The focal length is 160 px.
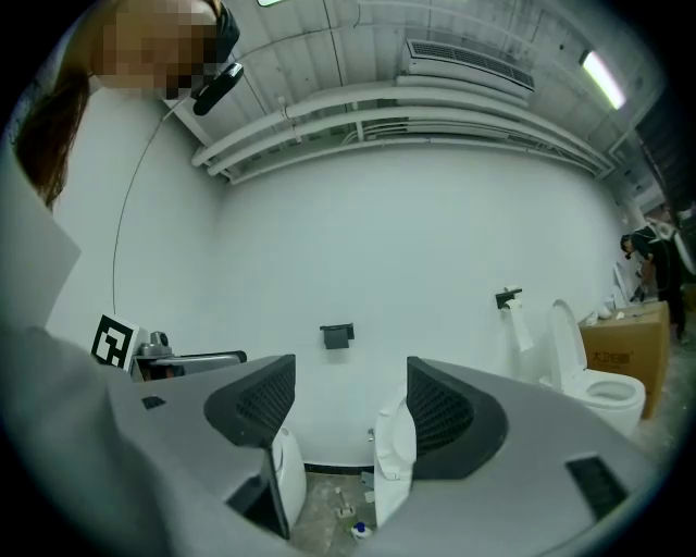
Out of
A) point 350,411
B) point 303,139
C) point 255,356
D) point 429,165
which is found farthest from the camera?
point 303,139

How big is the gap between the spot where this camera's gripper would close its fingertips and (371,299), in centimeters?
88.1

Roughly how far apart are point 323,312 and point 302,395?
55.9 cm

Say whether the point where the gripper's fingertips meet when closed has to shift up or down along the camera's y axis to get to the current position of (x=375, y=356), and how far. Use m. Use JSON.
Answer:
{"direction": "down", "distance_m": 0.407}

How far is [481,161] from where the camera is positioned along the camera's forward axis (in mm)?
1078

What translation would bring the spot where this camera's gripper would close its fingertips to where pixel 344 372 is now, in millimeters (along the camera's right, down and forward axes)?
(-24, 515, 793)

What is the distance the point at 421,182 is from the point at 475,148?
0.86 metres

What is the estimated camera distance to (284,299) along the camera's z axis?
105.1 cm

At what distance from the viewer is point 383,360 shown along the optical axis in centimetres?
88.6

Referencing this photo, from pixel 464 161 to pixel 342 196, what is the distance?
1157mm

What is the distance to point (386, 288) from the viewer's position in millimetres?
974

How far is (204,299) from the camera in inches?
43.66

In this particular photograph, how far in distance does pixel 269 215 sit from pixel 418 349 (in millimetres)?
1454

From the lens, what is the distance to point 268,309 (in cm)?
105.2

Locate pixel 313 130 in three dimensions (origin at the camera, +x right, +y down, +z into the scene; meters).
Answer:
(-0.275, -1.140, 1.003)

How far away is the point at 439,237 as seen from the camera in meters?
0.99

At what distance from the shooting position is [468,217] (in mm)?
993

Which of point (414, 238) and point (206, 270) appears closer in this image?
point (414, 238)

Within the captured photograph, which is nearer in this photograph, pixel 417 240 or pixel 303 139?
pixel 417 240

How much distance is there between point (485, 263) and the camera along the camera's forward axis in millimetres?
911

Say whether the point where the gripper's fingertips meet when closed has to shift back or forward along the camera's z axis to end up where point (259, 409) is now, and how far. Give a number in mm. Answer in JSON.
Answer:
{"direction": "back", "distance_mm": 50}

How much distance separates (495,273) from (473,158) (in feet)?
3.61

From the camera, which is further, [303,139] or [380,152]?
[303,139]

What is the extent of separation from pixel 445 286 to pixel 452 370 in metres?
1.02

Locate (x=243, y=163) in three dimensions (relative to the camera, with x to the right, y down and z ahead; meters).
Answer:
(-1.185, -1.268, 1.427)

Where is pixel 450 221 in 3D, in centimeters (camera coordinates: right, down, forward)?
(70.5, -39.0, 100.7)

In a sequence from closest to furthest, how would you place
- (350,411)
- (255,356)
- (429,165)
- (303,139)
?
(350,411), (255,356), (429,165), (303,139)
